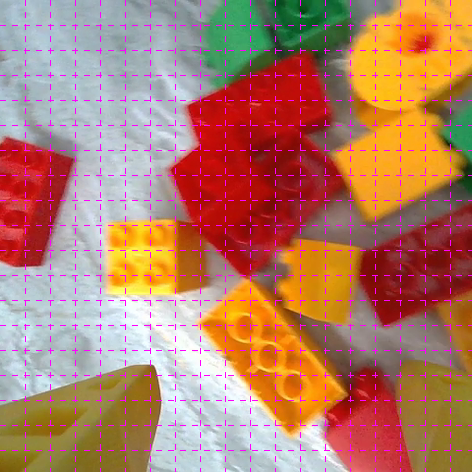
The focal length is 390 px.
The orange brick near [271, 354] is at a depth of 16.9 centimeters.
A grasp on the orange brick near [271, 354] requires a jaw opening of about 3.3 centimeters.
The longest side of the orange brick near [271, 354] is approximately 6.2 centimeters.
